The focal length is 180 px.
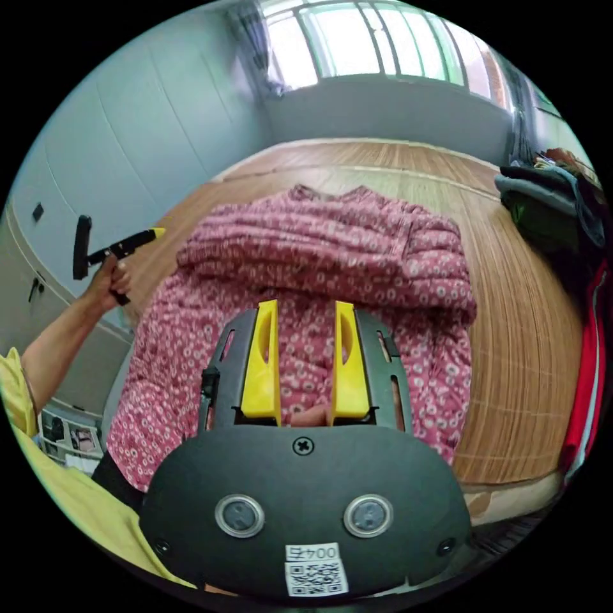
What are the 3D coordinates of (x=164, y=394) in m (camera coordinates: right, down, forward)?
(-0.232, 0.133, 0.213)

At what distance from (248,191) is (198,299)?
1.832ft

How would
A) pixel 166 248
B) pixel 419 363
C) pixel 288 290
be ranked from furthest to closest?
1. pixel 166 248
2. pixel 288 290
3. pixel 419 363

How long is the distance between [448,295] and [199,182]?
177.1 centimetres

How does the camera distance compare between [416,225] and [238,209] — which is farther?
[238,209]

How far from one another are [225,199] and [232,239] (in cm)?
55.5

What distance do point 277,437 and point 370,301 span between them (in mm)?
189

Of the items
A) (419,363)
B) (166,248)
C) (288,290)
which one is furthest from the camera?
(166,248)

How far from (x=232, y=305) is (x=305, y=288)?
0.12 m

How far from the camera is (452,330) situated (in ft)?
0.56

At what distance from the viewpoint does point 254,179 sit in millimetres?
668

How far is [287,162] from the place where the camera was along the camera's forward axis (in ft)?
2.33

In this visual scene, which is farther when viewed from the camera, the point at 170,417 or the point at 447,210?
the point at 447,210

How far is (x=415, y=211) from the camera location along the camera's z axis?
0.27 meters

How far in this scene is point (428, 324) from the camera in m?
0.19

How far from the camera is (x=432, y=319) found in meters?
0.20

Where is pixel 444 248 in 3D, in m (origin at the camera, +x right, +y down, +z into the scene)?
(0.184, -0.086, 0.190)

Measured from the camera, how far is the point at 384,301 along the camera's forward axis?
7.87 inches

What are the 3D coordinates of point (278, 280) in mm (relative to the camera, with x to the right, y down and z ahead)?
(-41, -43, 241)

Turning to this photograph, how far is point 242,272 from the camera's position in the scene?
0.26 m

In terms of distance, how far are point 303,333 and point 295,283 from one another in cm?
6.7

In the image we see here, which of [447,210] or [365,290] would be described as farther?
[447,210]

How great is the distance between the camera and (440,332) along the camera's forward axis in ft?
0.59
